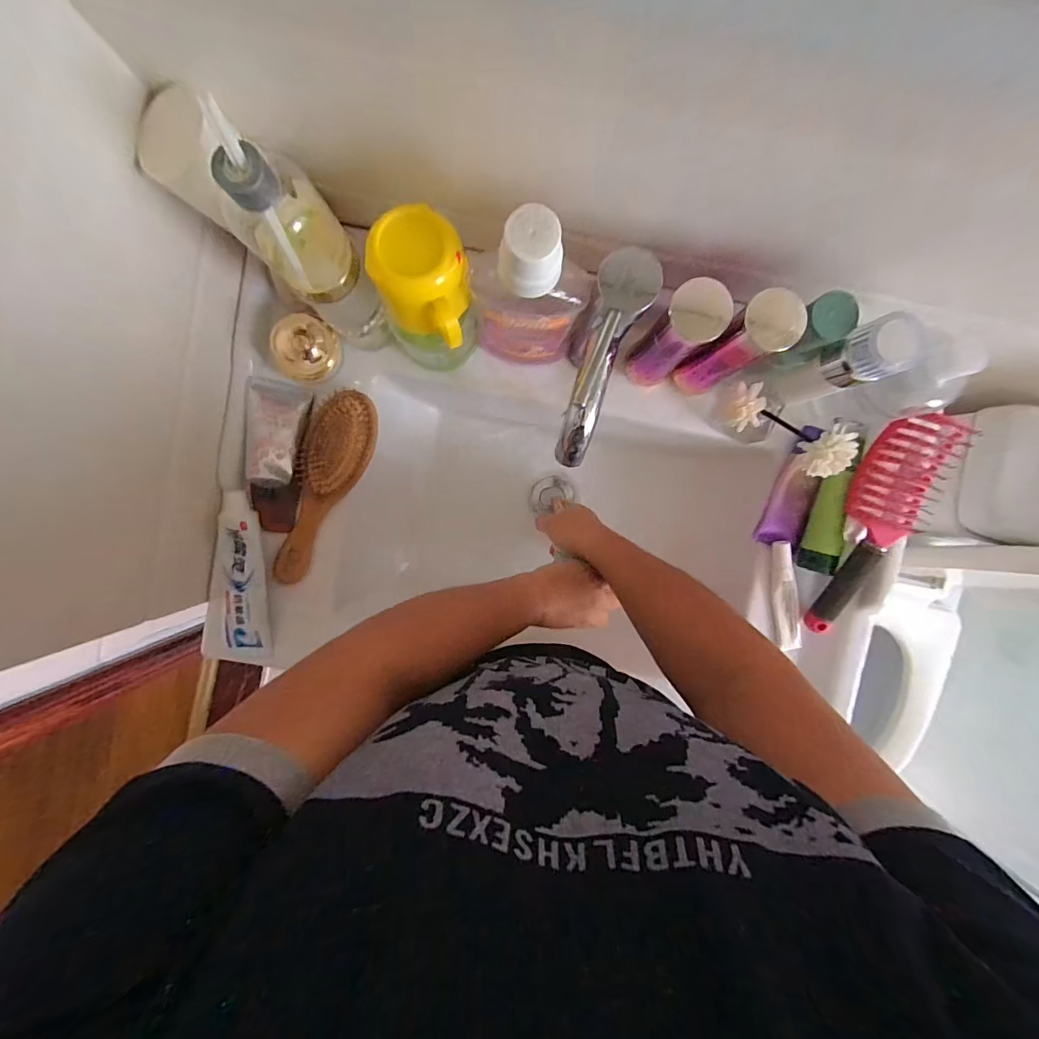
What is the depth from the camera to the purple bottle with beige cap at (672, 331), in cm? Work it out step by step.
Opposite edges: (724, 285), (629, 380)
Real size across the line of sight ≈ 12.0 cm
Size in the image = √((724 − 629)² + (380 − 285)²) = 134 px
Focal length ≈ 460 px
Distance from the camera = focal length × real size / size in the image = 460 × 12.0 / 134 = 41.2 cm
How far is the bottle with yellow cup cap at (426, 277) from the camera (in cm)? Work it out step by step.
Opposite edges: (393, 208), (459, 366)
Real size across the line of sight ≈ 14.9 cm
Size in the image = √((459 − 393)² + (366 − 208)²) = 171 px
Distance from the camera = focal length × real size / size in the image = 460 × 14.9 / 171 = 40.1 cm
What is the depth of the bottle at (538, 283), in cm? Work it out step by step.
Opposite edges: (531, 203), (531, 364)
Real size across the line of sight ≈ 13.4 cm
Size in the image = 364 − 203 = 161 px
Distance from the camera = focal length × real size / size in the image = 460 × 13.4 / 161 = 38.3 cm
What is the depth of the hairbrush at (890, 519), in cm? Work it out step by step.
Opposite edges: (941, 413), (805, 625)
Real size across the line of sight ≈ 26.3 cm
Size in the image = √((941 − 805)² + (625 − 413)²) = 252 px
Distance from the camera = focal length × real size / size in the image = 460 × 26.3 / 252 = 48.0 cm
